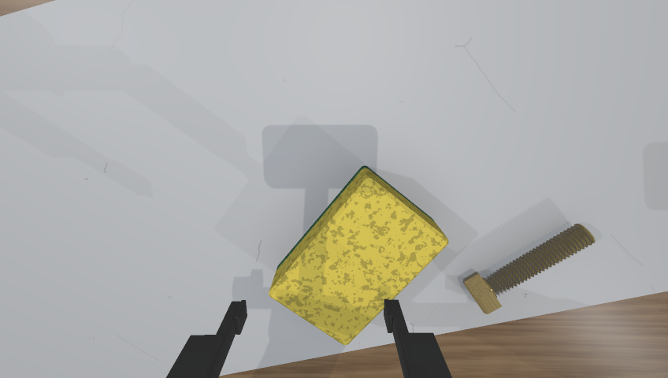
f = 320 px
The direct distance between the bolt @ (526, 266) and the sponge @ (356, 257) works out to 0.12 m.
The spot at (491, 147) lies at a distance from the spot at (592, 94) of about 0.07 m.
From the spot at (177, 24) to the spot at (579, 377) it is 0.40 m.
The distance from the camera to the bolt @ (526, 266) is 0.22 m.
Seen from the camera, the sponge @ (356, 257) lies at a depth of 0.20 m.
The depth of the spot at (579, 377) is 0.27 m.
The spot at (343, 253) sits 0.19 m from the camera.
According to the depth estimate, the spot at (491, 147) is 0.21 m from the camera.
